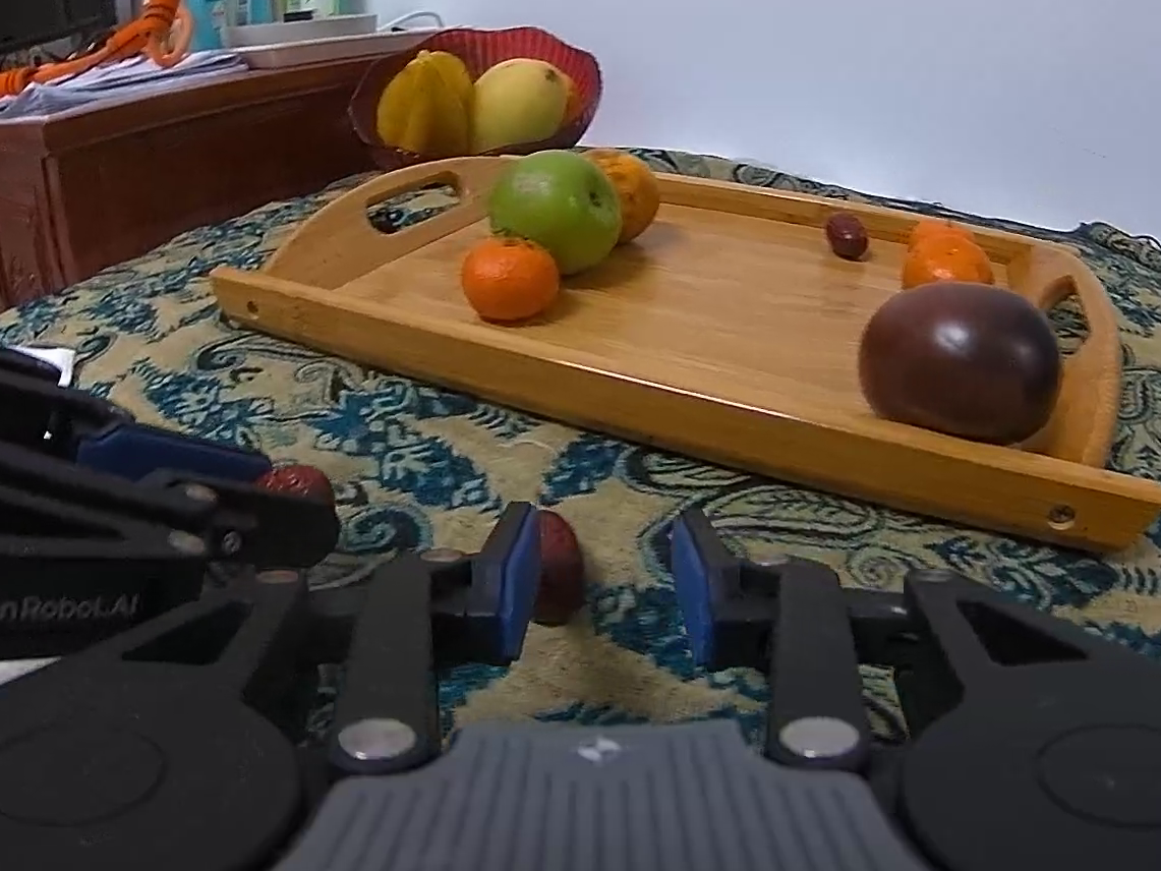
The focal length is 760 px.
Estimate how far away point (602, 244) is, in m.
0.337
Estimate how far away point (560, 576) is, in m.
0.181
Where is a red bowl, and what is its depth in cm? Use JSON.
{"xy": [477, 41], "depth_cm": 70.3}
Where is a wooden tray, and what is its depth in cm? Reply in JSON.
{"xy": [714, 339], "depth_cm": 30.4}
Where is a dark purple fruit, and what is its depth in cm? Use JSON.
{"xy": [952, 357], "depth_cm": 19.9}
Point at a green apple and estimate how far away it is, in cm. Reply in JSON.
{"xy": [550, 196], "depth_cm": 32.2}
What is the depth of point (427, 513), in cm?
22.4
